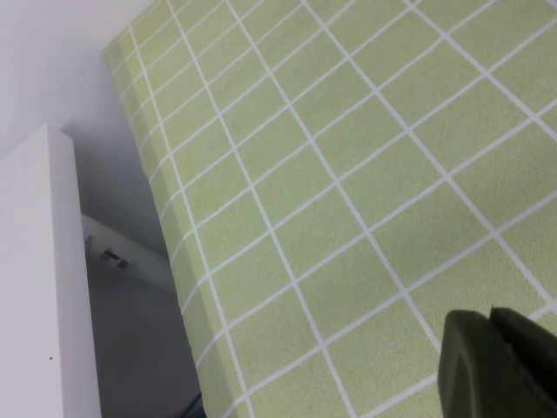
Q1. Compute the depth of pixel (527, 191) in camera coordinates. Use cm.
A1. 26.5 cm from the camera.

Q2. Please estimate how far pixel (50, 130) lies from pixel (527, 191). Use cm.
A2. Best guess: 48.6 cm.

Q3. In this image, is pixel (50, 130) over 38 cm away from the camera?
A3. yes

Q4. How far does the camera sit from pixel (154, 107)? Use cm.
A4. 47.4 cm from the camera.

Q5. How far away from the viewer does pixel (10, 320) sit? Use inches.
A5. The depth is 16.7 in.

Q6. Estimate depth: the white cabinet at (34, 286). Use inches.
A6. About 16.7 in from the camera.

